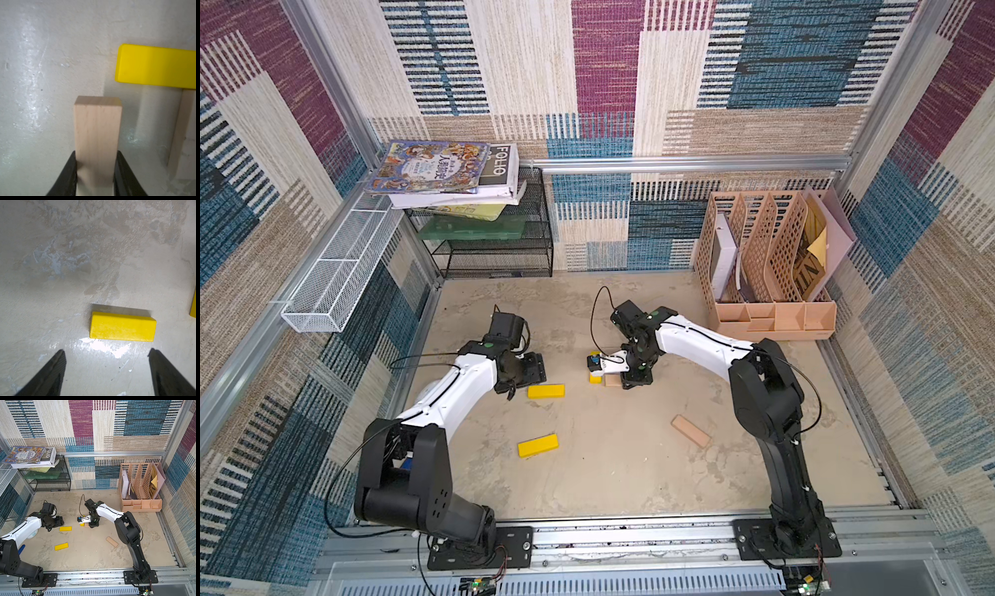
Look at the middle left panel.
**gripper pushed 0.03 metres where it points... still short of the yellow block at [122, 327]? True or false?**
true

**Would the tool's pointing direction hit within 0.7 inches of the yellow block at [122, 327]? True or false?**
false

